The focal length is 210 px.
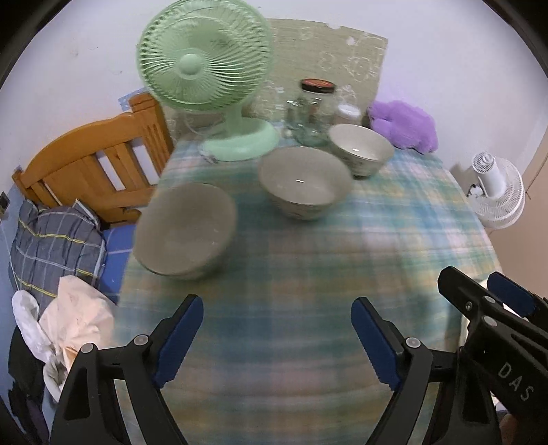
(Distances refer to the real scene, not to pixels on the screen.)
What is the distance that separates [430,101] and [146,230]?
73.7 cm

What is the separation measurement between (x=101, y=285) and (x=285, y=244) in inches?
26.83

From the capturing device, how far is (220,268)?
259 mm

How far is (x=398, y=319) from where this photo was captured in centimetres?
21.2

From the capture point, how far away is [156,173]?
1.939 ft

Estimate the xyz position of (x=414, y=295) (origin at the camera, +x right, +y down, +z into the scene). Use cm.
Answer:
(19.4, 9.6, 23.1)

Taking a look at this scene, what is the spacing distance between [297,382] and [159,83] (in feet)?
1.428

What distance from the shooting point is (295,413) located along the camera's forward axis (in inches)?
5.95

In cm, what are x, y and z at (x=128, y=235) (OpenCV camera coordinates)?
(-53.4, 3.7, 64.4)

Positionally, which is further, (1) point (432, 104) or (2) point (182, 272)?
(1) point (432, 104)

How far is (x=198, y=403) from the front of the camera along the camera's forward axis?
154 millimetres

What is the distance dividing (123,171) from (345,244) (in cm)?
67.6

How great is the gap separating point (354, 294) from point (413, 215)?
0.198 m

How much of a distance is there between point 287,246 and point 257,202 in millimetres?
90

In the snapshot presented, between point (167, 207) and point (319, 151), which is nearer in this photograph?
point (167, 207)

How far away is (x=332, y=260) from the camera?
26.6 cm

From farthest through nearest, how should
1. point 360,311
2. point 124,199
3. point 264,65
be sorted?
point 124,199, point 264,65, point 360,311

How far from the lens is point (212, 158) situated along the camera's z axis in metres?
0.393

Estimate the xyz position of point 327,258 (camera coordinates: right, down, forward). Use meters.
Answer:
(0.070, 0.047, 0.268)

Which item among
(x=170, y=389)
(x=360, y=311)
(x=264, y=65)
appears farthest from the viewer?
(x=264, y=65)

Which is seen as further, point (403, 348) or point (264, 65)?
point (264, 65)

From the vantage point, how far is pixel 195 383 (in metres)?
0.169

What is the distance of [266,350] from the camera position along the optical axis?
19.7 cm
